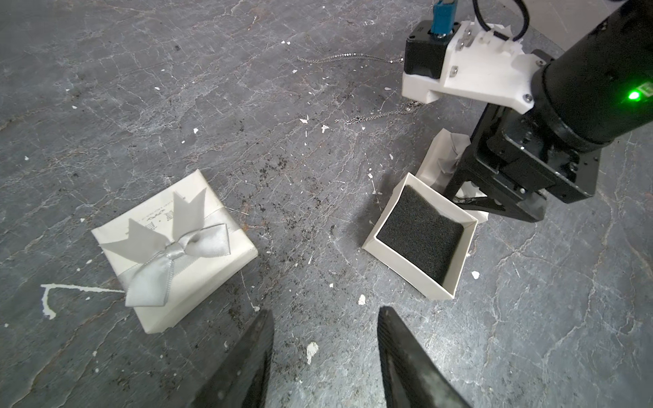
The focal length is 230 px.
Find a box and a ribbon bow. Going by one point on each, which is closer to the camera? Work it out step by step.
Box: at (436, 292), depth ≈ 18.6 cm
Ribbon bow: at (164, 257), depth ≈ 14.1 cm
Depths: 14.1 < 18.6
Closer to the camera: ribbon bow
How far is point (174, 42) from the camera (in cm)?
27.6
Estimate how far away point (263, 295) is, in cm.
17.9
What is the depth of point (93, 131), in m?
0.213
